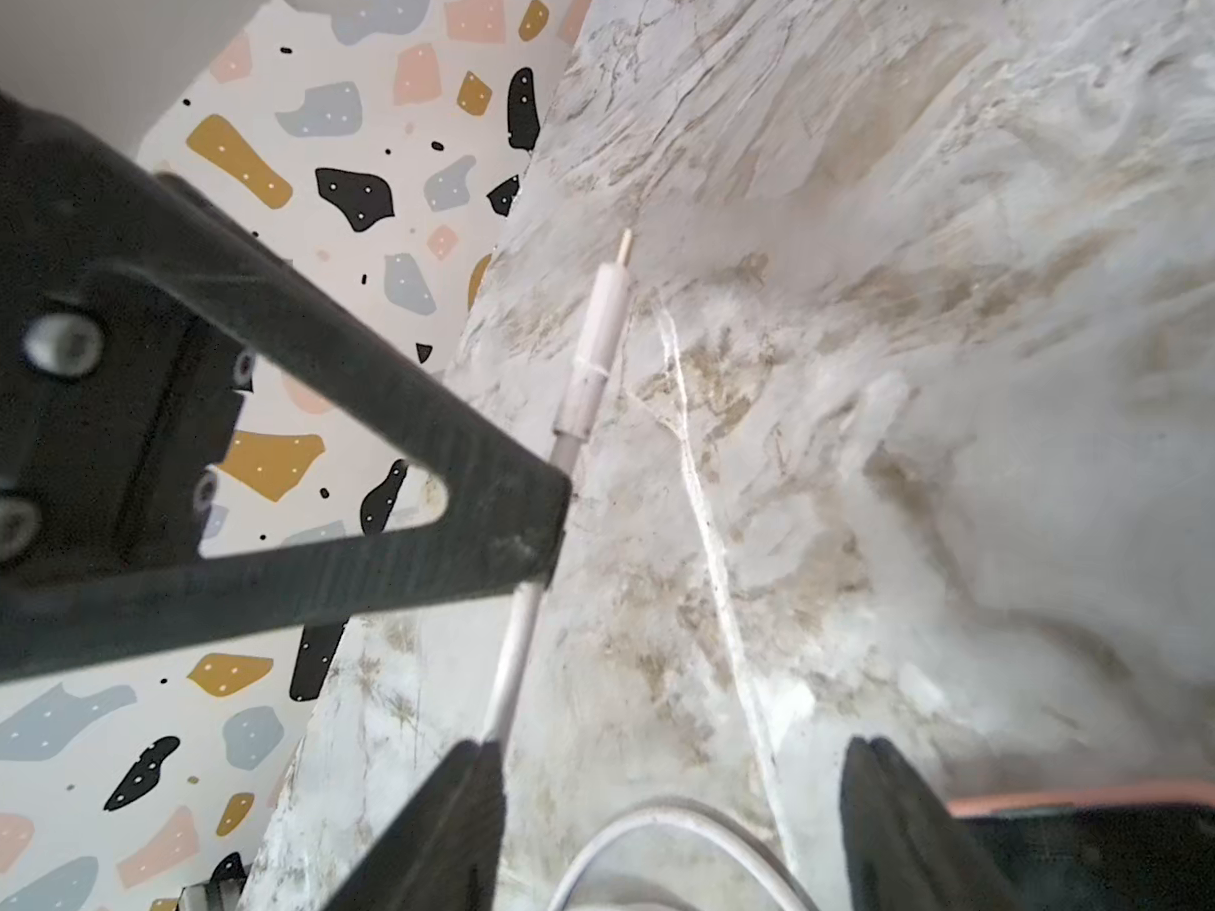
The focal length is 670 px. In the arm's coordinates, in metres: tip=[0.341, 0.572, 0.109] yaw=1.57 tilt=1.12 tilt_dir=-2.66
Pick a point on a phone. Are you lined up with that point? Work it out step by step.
Phone: at (1165, 878)
Spot straight below the gripper: (934, 767)
Offset right in the picture ≈ 0.041 m
Offset up in the picture ≈ -0.014 m
Picture right, in the arm's axes = (cos(yaw), sin(yaw)) = (cos(1.57), sin(1.57)) = (0.001, 1.000)
Picture up, in the arm's axes = (-sin(yaw), cos(yaw)) = (-1.000, 0.001)
Move = offset right · picture right + offset up · picture up = 0.041 · (0.001, 1.000) + (-0.014) · (-1.000, 0.001) = (0.014, 0.041) m
Target = tip + move = (0.341, 0.572) + (0.014, 0.041) = (0.355, 0.613) m
Distance to move = √(0.014² + 0.041²) = 0.043 m
Lined up (within 0.02 m)? 0.043 ≥ 0.02, so no
